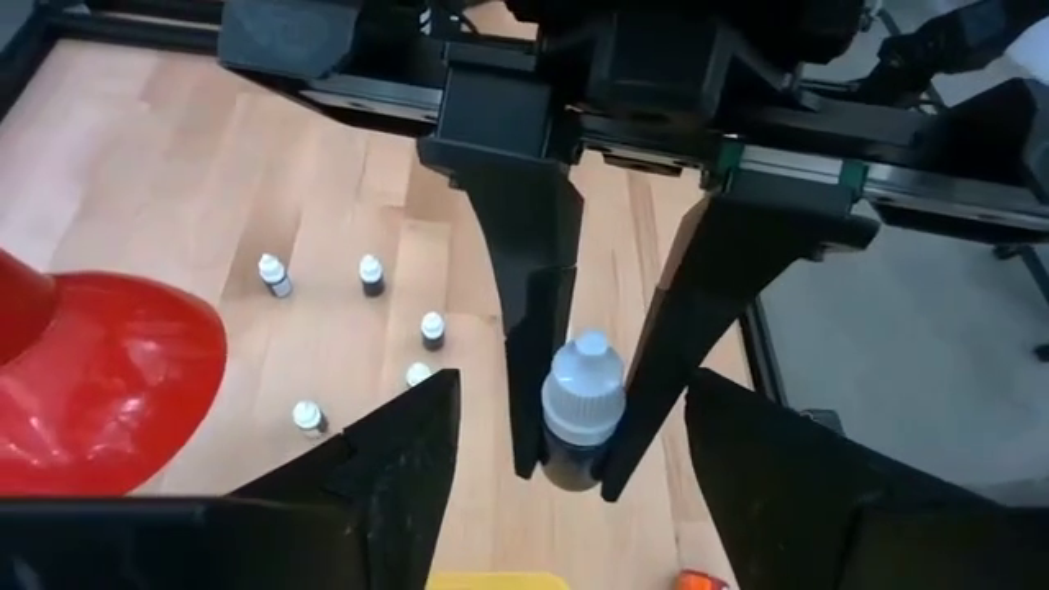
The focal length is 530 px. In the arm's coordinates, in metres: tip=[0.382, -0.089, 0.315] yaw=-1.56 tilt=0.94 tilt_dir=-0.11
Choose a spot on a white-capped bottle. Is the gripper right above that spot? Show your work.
White-capped bottle: at (584, 395)
Where the gripper would land: (578, 393)
Error right in the picture ≈ 0.001 m
Error up in the picture ≈ -0.001 m
Picture right, in the arm's axes = (cos(yaw), sin(yaw)) = (cos(-1.56), sin(-1.56)) = (0.011, -1.000)
Picture up, in the arm's axes = (-sin(yaw), cos(yaw)) = (1.000, 0.011)
Move = error right × picture right + error up × picture up = 0.001 × (0.011, -1.000) + (-0.001) × (1.000, 0.011) = (-0.001, -0.001) m
Goal = tip + move = (0.382, -0.089) + (-0.001, -0.001) = (0.381, -0.090) m
Distance to move = √((-0.001)² + (-0.001)²) = 0.001 m
Lined up (within 0.02 m)? 0.001 < 0.02, so yes
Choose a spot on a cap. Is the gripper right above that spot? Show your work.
Cap: at (307, 410)
Where the gripper would land: (578, 393)
Error right in the picture ≈ -0.127 m
Error up in the picture ≈ 0.097 m, after correcting for the viewing angle (in raw pixels, the point is below the landing spot)
Picture right, in the arm's axes = (cos(yaw), sin(yaw)) = (cos(-1.56), sin(-1.56)) = (0.011, -1.000)
Picture up, in the arm's axes = (-sin(yaw), cos(yaw)) = (1.000, 0.011)
Move = error right × picture right + error up × picture up = -0.127 × (0.011, -1.000) + 0.097 × (1.000, 0.011) = (0.096, 0.128) m
Goal = tip + move = (0.382, -0.089) + (0.096, 0.128) = (0.478, 0.039) m
Distance to move = √(0.096² + 0.128²) = 0.160 m
Lined up (within 0.02 m)? 0.160 ≥ 0.02, so no
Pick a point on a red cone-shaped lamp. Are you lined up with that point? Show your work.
Red cone-shaped lamp: at (110, 338)
Where the gripper would land: (578, 393)
Error right in the picture ≈ -0.172 m
Error up in the picture ≈ 0.067 m
Picture right, in the arm's axes = (cos(yaw), sin(yaw)) = (cos(-1.56), sin(-1.56)) = (0.011, -1.000)
Picture up, in the arm's axes = (-sin(yaw), cos(yaw)) = (1.000, 0.011)
Move = error right × picture right + error up × picture up = -0.172 × (0.011, -1.000) + 0.067 × (1.000, 0.011) = (0.065, 0.173) m
Goal = tip + move = (0.382, -0.089) + (0.065, 0.173) = (0.447, 0.084) m
Distance to move = √(0.065² + 0.173²) = 0.185 m
Lined up (within 0.02 m)? 0.185 ≥ 0.02, so no
